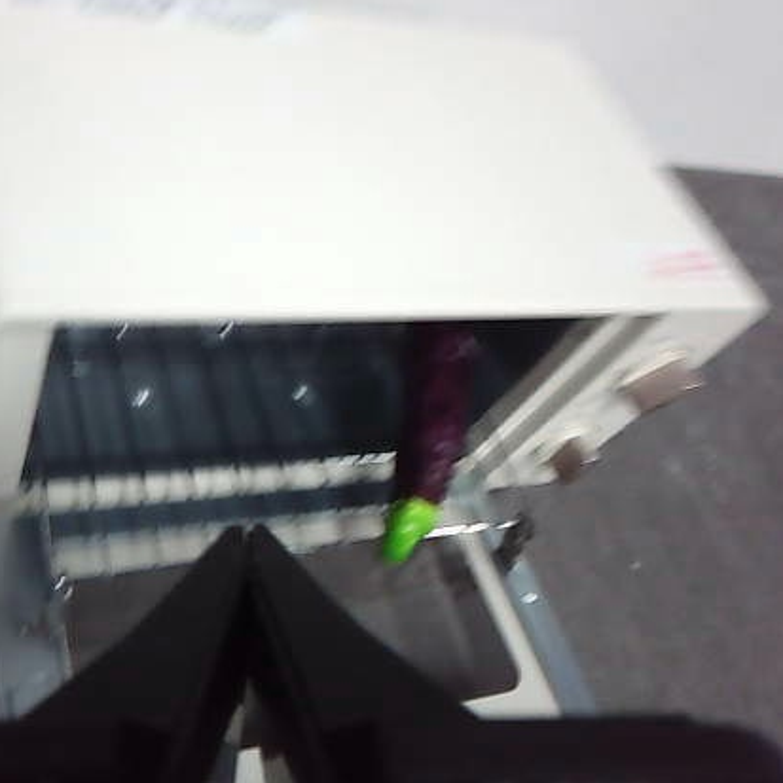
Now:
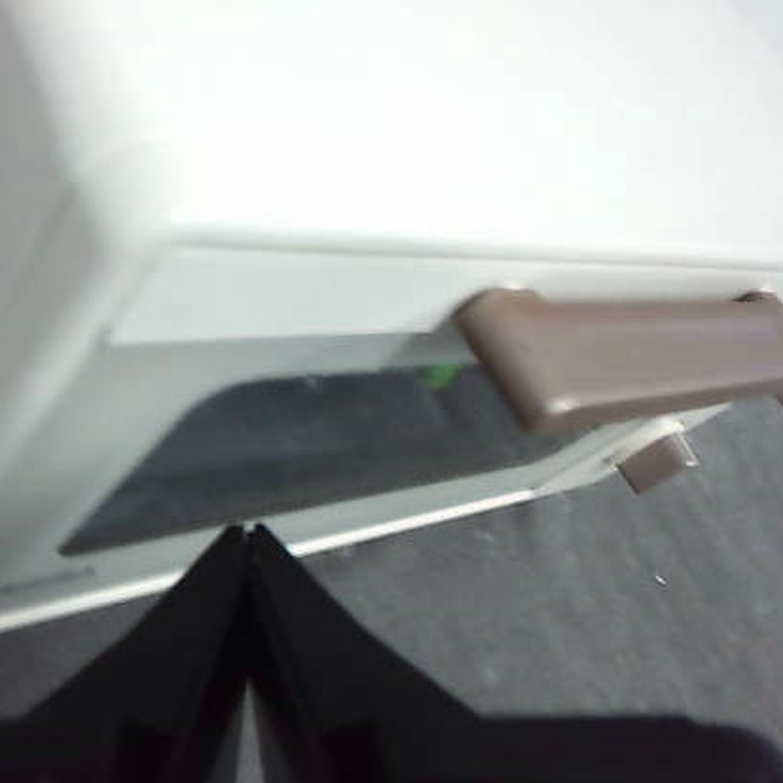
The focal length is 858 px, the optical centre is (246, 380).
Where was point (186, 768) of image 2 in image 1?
on the gripper
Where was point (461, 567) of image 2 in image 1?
[427, 539]
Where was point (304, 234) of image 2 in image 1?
[89, 315]
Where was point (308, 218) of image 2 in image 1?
[91, 308]
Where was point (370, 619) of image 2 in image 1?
[335, 568]
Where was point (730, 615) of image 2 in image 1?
[712, 601]
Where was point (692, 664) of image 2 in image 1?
[653, 635]
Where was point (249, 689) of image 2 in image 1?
on the gripper
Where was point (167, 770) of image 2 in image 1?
on the gripper
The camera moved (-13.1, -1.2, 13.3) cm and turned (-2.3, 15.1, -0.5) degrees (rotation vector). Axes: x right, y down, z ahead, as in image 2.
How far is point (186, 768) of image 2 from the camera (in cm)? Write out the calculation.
In image 1: it moves with the camera, so can't triangulate
Depth by eye ≈ 8.0 cm
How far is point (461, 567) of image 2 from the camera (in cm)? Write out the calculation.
In image 1: (427, 539)
Lens distortion: small
Corrected for the turn = (427, 539) rotated by (2.3, -15.1, 0.5) degrees = (197, 501)
Disparity in x = 197 - 461 = -264 px
Pixels from centre = 197 - 246 = -49 px
Depth = (focal length × move right - pixels from centre × move ahead) / disparity = (858 × (-13.1) - (-49) × 13.3) / (-264) = (-11239.8 - (-651.7)) / (-264) = -10588.1 / (-264) = 40.1 cm
